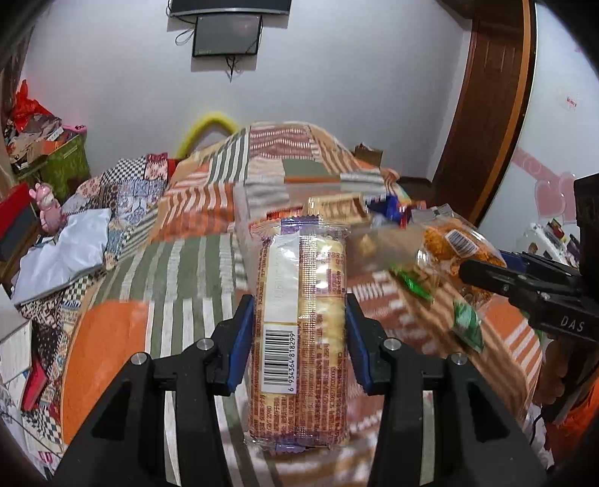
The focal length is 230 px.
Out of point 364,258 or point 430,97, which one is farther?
point 430,97

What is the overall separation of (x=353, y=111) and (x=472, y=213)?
1127 mm

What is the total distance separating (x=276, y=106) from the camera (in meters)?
1.362

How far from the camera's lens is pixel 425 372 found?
0.064m

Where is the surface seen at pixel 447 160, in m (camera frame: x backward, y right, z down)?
(-1.865, 1.480, -0.830)

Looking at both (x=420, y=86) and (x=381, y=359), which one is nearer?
(x=381, y=359)

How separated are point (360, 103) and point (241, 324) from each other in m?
1.845

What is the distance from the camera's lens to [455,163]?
5.794 ft

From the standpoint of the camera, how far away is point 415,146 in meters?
1.892

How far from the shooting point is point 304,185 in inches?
17.59

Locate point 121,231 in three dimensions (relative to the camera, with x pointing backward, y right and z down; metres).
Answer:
(-0.543, -0.531, -0.034)

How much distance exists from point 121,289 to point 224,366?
24.2cm

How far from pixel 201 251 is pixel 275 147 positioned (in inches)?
15.82

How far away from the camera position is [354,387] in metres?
0.175

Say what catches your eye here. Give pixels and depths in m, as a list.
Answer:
- long biscuit pack (299, 330): 0.093 m
- bed (179, 270): 0.261 m

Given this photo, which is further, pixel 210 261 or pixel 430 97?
pixel 430 97

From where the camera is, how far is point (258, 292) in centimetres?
10.5

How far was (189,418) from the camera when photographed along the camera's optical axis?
43mm
